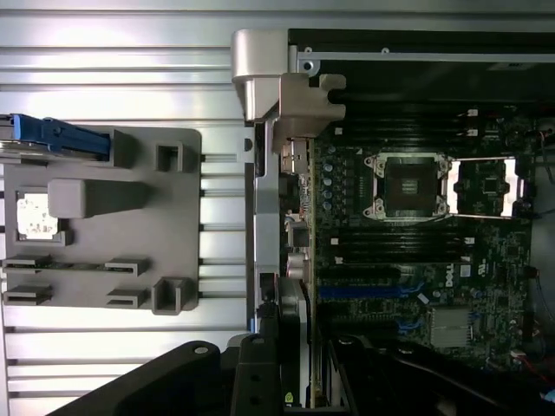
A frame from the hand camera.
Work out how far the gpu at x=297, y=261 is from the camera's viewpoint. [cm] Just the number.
15.9
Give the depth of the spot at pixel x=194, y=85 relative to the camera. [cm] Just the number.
38.2
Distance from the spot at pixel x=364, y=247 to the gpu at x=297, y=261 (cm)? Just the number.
23.6
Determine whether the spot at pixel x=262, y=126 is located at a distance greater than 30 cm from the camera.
No
